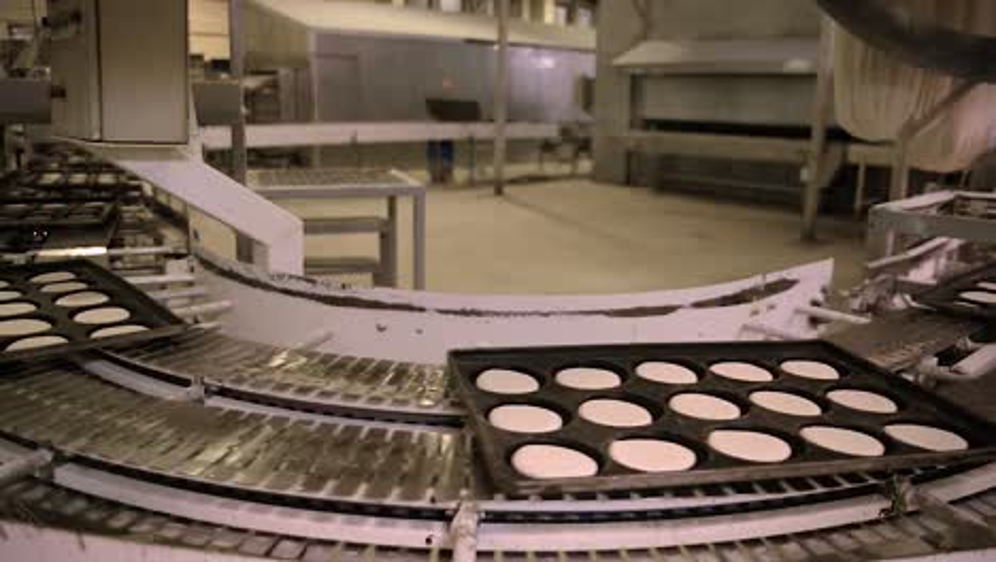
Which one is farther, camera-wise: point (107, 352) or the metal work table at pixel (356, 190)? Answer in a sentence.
The metal work table at pixel (356, 190) is deeper.
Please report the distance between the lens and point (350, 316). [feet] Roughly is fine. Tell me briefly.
Around 9 feet.
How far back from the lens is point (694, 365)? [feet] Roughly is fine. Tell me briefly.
About 8 feet from the camera.
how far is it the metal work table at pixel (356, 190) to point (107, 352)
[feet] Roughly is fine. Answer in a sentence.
It's about 6 feet.
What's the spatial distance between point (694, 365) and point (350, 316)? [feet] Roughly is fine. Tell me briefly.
~3 feet
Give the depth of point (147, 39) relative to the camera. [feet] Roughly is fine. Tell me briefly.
9 feet.
